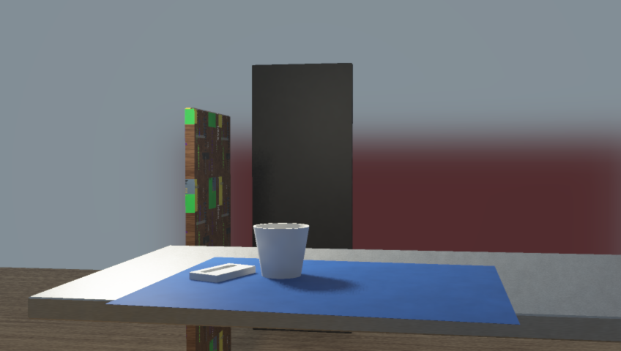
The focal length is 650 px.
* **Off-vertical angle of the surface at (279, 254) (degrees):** 10
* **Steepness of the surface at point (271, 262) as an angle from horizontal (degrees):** 80
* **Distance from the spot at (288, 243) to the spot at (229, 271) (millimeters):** 101
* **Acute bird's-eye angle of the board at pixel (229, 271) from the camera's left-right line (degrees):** 59
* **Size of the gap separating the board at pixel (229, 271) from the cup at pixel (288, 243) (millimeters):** 16
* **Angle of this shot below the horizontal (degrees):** 2
